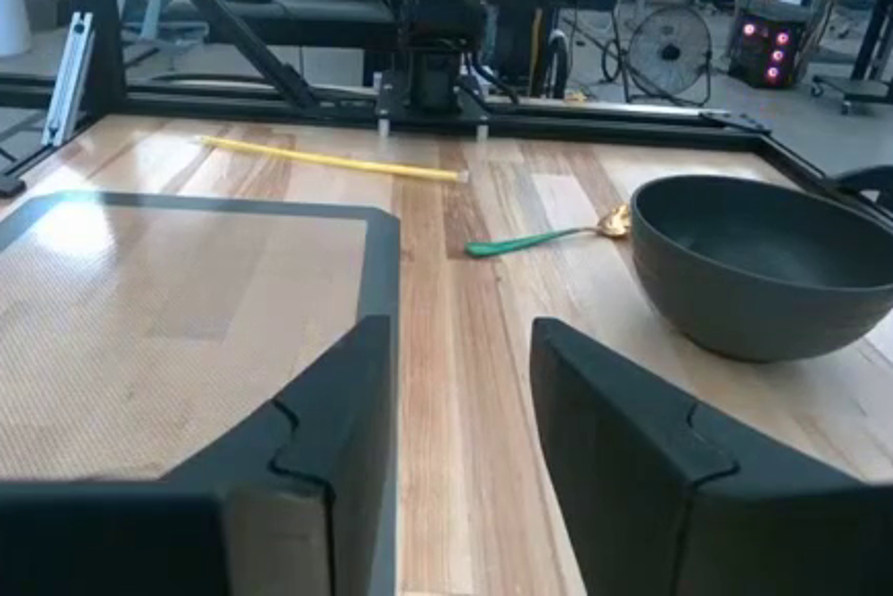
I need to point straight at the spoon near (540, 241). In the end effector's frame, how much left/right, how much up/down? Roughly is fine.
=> Right: 9 centimetres; down: 13 centimetres.
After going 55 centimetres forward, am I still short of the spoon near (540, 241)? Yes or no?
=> No.
